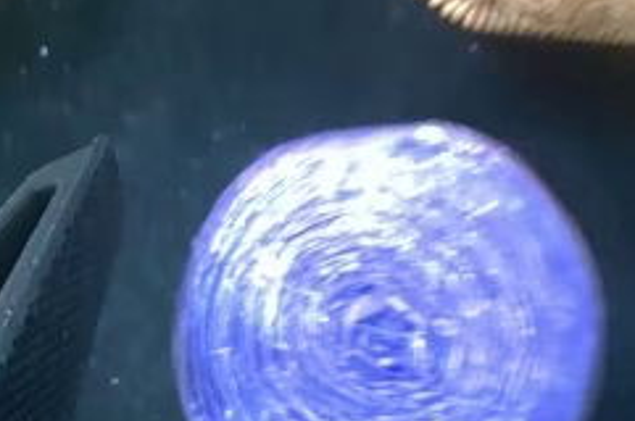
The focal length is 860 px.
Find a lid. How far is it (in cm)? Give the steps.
Position in the image: (386, 340)
Opposite edges: (174, 361), (602, 328)
Size in the image = √((602 − 174)² + (361 − 328)²) = 429 px
Physical size ≈ 6.3 cm
Depth = focal length × physical size / size in the image = 860 × 6.3 / 429 = 12.6 cm
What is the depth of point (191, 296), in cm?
12.8
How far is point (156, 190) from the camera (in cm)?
24.0
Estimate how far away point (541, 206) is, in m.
0.124
